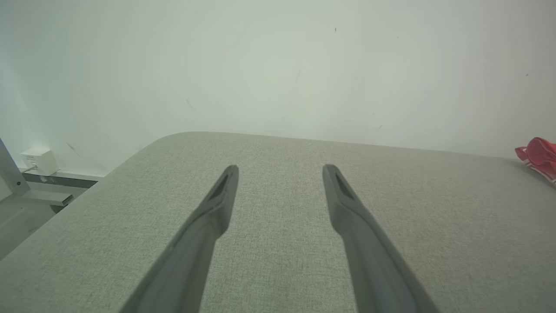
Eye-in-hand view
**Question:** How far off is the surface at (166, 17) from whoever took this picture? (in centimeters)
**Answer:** 54.7 cm.

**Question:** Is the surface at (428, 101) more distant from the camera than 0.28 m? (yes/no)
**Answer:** Yes.

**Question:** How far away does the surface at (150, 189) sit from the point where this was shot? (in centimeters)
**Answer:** 31.3 cm.

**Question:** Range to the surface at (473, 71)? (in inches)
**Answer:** 22.2 in.

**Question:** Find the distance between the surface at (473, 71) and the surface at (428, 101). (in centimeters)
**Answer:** 13.9 cm.

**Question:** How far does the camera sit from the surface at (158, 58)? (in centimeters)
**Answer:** 59.5 cm.

